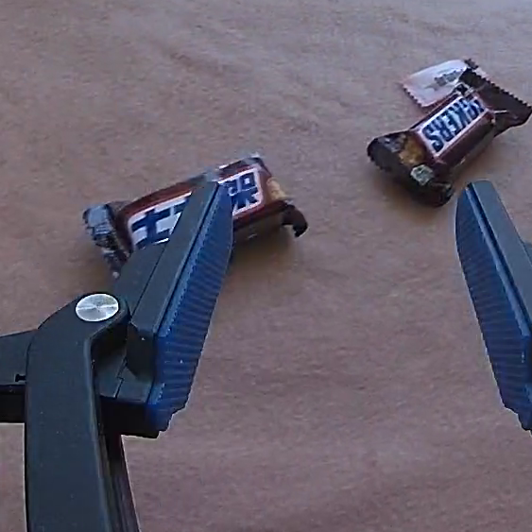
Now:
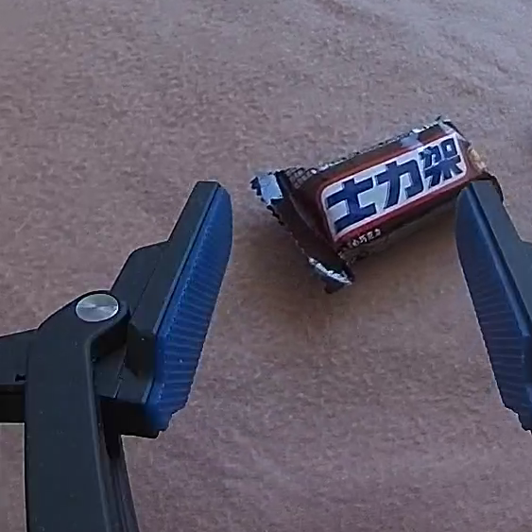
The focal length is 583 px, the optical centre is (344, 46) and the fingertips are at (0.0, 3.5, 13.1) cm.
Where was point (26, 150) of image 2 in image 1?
out of view
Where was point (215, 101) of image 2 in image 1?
[73, 150]
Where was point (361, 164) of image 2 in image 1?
[161, 197]
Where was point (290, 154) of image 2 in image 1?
[126, 190]
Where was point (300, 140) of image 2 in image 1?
[135, 178]
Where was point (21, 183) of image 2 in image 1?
out of view
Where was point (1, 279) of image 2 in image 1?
out of view
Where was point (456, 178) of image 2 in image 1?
[251, 206]
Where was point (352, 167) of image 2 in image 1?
[154, 200]
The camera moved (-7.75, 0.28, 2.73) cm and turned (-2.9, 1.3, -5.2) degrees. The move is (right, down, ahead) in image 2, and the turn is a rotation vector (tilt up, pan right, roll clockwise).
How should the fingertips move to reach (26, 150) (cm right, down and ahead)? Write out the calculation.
Match in image 1: out of view, so can't triangulate
Depth by eye ≈ 15.7 cm
Right of the camera ≈ -9.7 cm
Down from the camera ≈ 3.2 cm
Offset = (right, down, depth) - fingertips = (-9.7, 3.2, 15.7) - (0.0, 3.5, 13.1) = (-9.7, -0.3, 2.6) cm
Would the fingertips close on that exact spot? no
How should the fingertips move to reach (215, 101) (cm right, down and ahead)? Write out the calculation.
Match in image 1: (73, 150)
Lens distortion: too large to triangulate
Depth by eye ≈ 19.4 cm
Right of the camera = (x - centre x) × depth / focal length = (215 - 344) × 19.4 / 583 = -4.3 cm
Down from the camera = (y - centre y) × depth / focal length = (101 - 46) × 19.4 / 583 = 1.8 cm
Offset = (right, down, depth) - fingertips = (-4.3, 1.8, 19.4) - (0.0, 3.5, 13.1) = (-4.3, -1.7, 6.3) cm
Would the fingertips close on that exact spot? no
